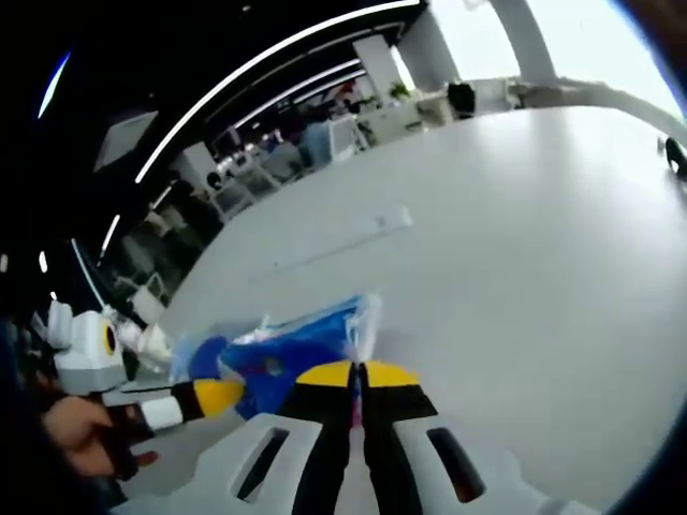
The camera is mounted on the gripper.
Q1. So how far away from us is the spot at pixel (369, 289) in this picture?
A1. 0.256 metres.

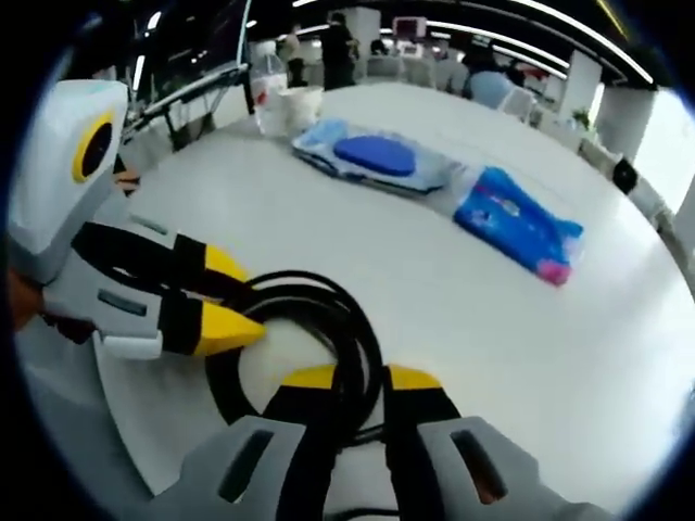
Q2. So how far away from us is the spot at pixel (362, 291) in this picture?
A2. 0.156 metres.

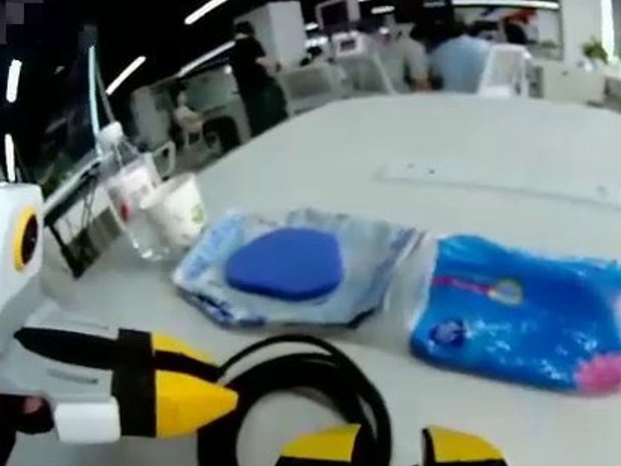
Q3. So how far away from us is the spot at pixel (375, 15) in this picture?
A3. 2.806 metres.

